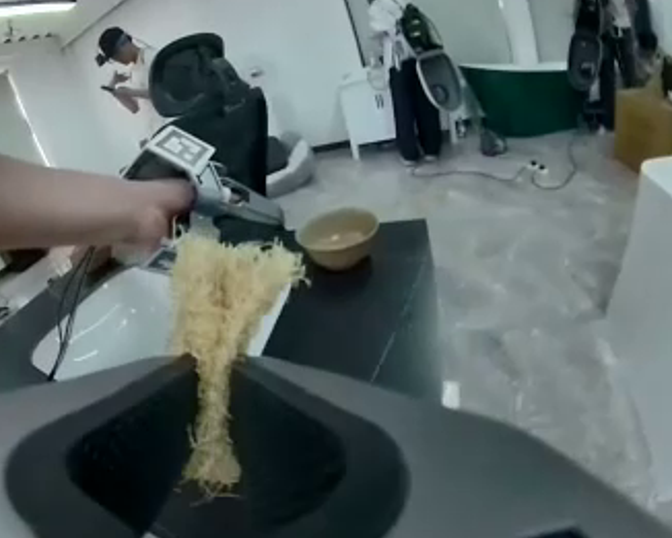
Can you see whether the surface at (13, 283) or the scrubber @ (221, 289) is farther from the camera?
The surface at (13, 283).
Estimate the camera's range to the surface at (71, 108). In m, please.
2.952 meters.
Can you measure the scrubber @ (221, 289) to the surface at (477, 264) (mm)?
1609 millimeters.
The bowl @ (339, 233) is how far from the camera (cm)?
47.4 centimeters.
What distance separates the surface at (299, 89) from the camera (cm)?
309.7 centimeters.
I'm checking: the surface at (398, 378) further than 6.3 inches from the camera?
Yes.
